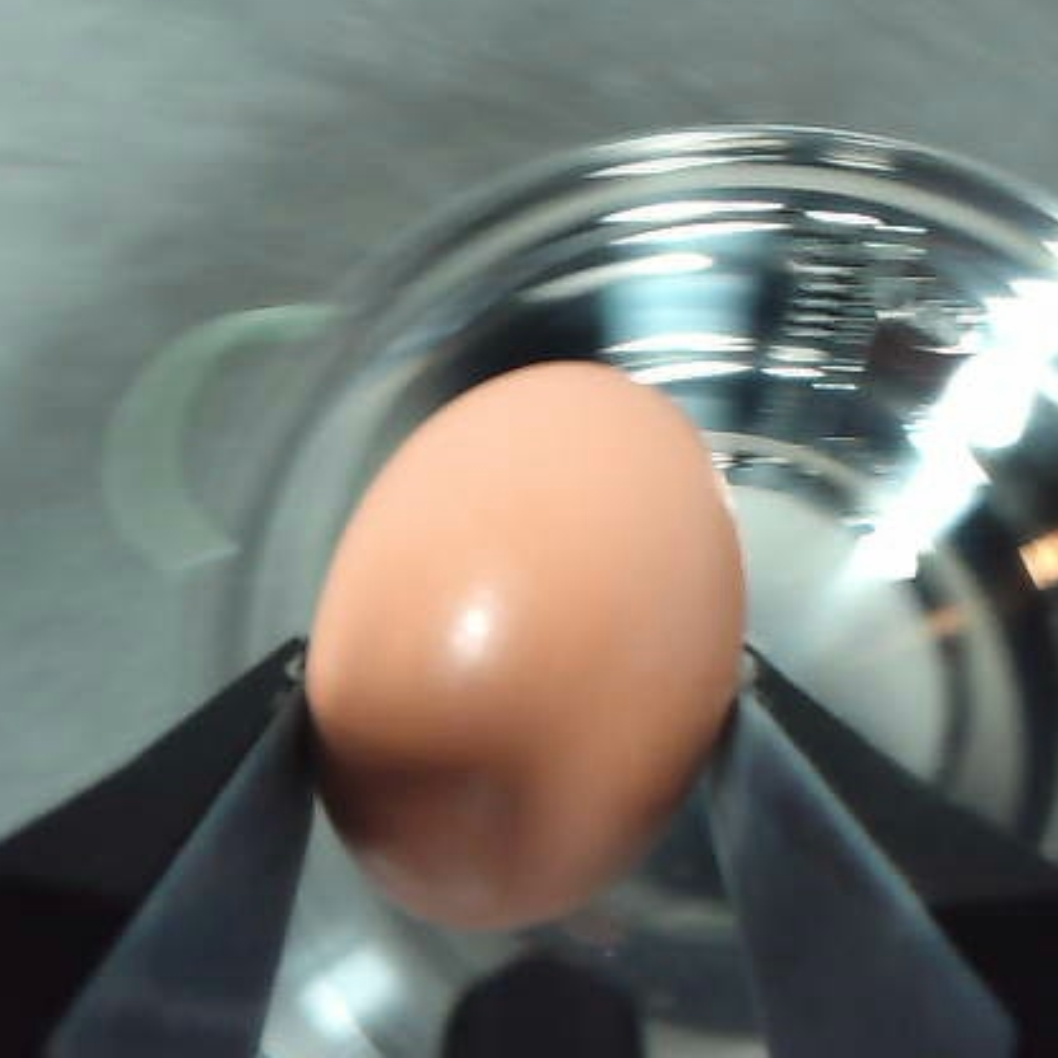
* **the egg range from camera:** 3.9in.
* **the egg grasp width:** 1.6in.
